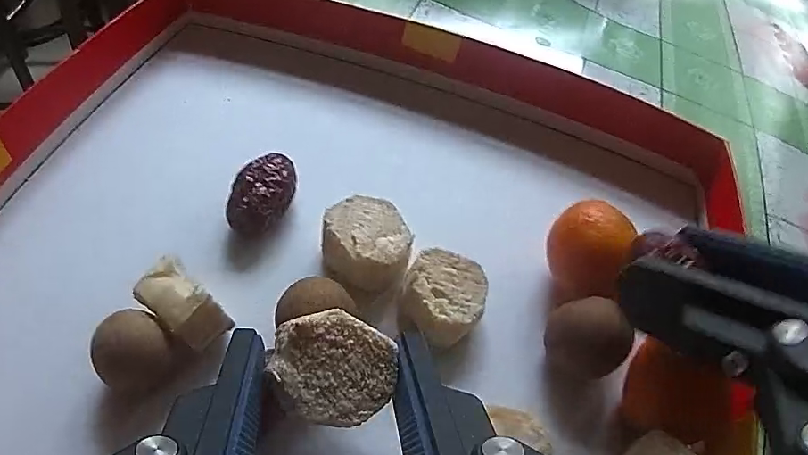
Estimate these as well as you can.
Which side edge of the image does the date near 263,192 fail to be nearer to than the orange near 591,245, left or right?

Right

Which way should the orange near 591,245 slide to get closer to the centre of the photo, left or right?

Left

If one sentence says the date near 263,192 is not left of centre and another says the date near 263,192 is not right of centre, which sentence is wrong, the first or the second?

The first

